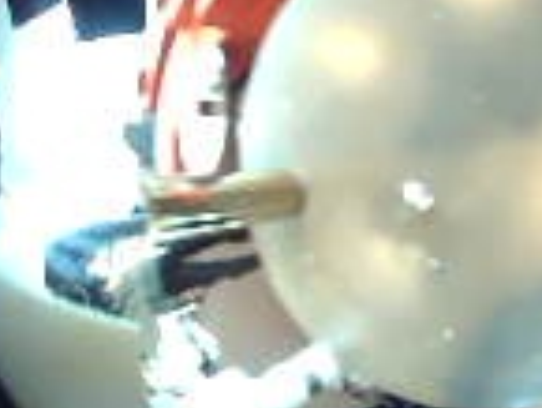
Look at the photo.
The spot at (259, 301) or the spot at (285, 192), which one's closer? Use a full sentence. Looking at the spot at (285, 192) and the spot at (259, 301), what sits nearer the lens is the spot at (285, 192).
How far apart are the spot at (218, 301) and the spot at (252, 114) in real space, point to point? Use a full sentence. The distance of the spot at (218, 301) from the spot at (252, 114) is about 3.205 metres.
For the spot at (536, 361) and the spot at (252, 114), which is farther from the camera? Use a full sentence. Of the spot at (536, 361) and the spot at (252, 114), the one with the larger depth is the spot at (252, 114).
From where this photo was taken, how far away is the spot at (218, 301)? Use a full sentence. Seen from the camera, the spot at (218, 301) lies at a depth of 3.580 metres.
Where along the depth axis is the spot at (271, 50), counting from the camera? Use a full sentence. The camera is separated from the spot at (271, 50) by 0.640 metres.
